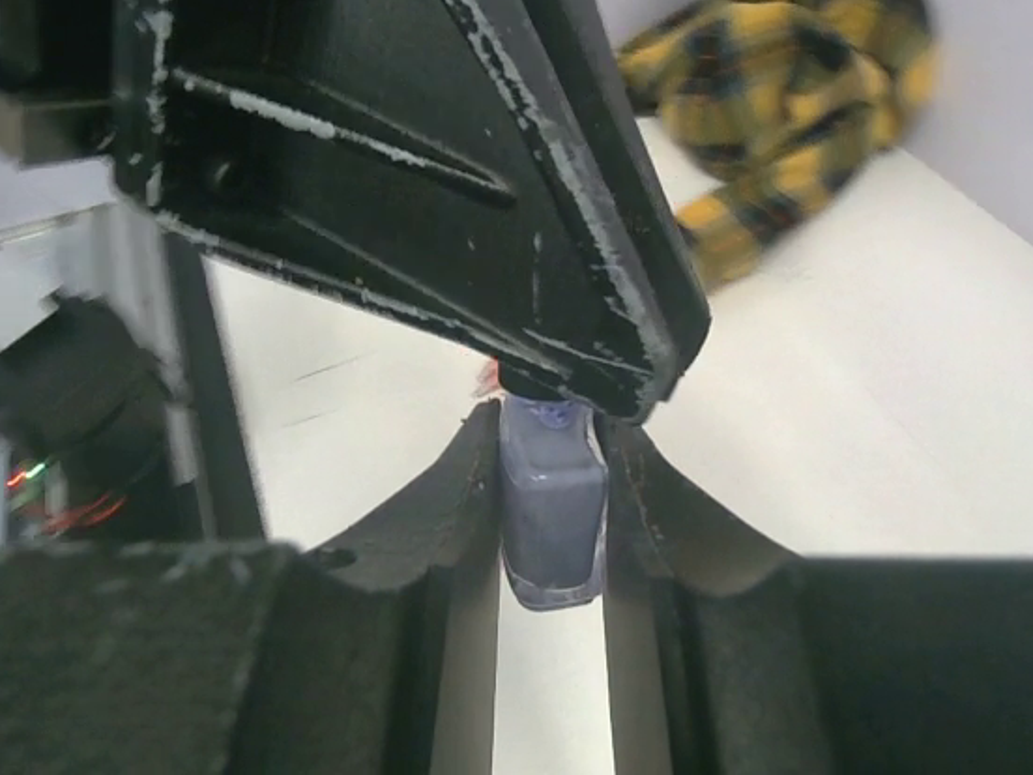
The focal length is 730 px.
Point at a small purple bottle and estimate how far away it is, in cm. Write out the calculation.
Position in the image: (552, 513)
Opposite edges: (551, 401), (558, 607)
Apparent span = √((558 - 551)² + (607 - 401)²) = 206 px
Actual span ≈ 3.4 cm
Depth = focal length × actual span / apparent span = 730 × 3.4 / 206 = 12.0 cm
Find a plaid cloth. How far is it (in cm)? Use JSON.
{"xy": [783, 64], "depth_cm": 71.4}
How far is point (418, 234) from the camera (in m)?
0.10
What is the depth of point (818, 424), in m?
0.54
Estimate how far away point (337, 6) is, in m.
0.09
